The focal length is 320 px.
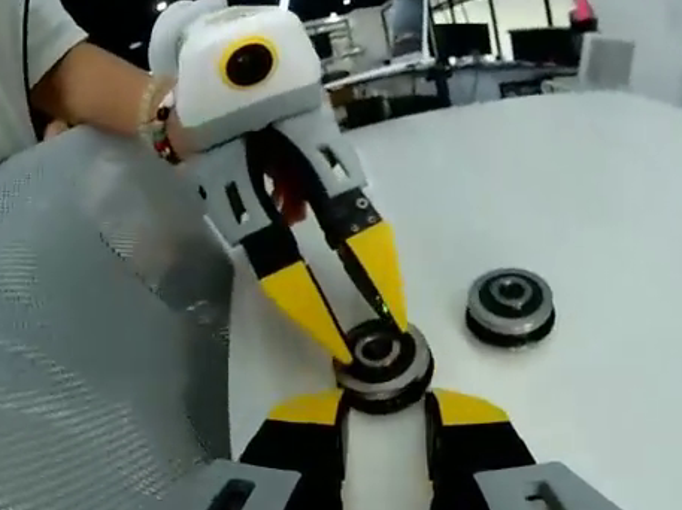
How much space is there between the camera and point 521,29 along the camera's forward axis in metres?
2.349

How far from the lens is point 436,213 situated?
248 millimetres

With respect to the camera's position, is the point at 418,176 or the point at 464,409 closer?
the point at 464,409

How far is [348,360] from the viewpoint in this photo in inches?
4.98

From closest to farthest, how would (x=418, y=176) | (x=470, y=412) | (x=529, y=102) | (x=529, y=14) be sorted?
(x=470, y=412)
(x=418, y=176)
(x=529, y=102)
(x=529, y=14)

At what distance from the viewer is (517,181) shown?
26.2 cm

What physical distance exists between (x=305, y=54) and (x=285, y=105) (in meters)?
0.026

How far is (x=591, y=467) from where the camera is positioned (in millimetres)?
68

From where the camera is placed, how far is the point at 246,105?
122 mm

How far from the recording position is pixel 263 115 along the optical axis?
5.21 inches

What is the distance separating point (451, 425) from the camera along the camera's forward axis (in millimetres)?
81

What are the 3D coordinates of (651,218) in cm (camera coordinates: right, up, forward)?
(24.4, 2.5, 15.8)

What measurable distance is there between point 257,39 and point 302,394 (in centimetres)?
16.0

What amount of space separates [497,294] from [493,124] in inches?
17.28

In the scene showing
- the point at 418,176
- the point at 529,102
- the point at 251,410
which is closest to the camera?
the point at 251,410

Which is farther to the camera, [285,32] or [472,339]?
[472,339]

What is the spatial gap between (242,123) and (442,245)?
0.494 ft

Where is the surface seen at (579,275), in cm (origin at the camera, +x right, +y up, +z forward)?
(13.9, -1.4, 14.6)

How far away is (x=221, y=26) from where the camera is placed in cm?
10.2

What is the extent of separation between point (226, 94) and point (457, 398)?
14.8cm

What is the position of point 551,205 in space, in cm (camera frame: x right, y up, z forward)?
(17.1, 4.0, 21.4)

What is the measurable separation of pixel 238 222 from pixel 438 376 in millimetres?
113

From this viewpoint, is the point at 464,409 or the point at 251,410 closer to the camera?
the point at 464,409
